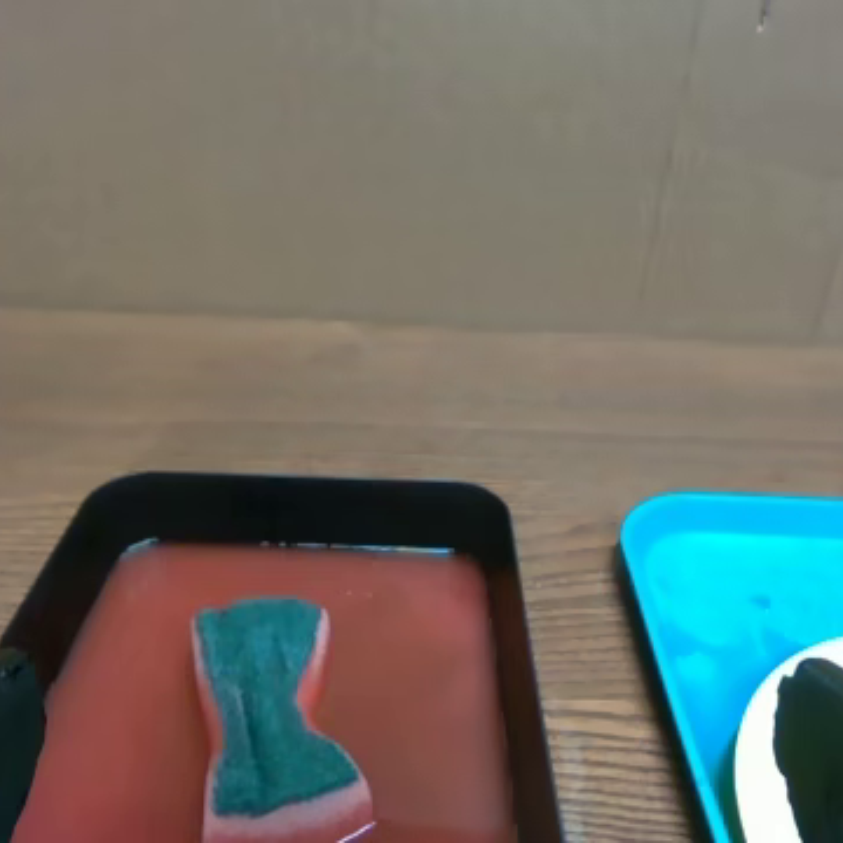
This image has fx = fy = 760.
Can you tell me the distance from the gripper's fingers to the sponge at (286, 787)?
~0.160 m.

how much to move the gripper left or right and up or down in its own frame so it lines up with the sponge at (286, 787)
Left by 0.038 m and down by 0.129 m.

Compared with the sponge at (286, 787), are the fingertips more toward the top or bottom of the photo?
Top.

